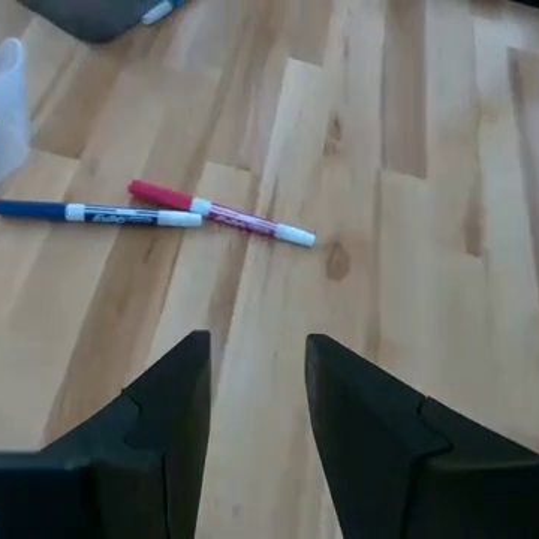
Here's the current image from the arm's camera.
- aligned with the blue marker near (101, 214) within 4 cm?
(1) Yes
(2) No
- 2
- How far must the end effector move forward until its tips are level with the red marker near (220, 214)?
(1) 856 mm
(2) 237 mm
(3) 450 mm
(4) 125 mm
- 2
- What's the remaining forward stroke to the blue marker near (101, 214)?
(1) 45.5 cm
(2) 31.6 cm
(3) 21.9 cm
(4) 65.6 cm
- 3
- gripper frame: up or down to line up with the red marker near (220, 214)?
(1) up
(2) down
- 2
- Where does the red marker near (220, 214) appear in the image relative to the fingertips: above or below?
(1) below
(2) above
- 2
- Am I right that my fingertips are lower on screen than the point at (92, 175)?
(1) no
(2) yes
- 2
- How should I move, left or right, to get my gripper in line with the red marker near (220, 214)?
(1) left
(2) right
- 1
